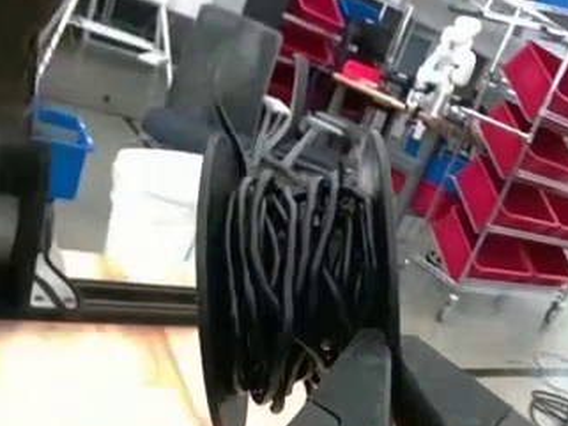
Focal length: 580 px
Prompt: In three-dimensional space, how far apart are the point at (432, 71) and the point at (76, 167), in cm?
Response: 225

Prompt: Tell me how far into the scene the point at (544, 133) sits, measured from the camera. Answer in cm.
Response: 307

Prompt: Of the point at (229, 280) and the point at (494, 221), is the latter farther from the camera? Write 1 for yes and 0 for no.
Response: 1

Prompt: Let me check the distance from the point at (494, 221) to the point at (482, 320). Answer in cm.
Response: 69

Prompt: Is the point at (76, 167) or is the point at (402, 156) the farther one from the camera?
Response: point at (402, 156)

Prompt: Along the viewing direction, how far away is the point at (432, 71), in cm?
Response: 345

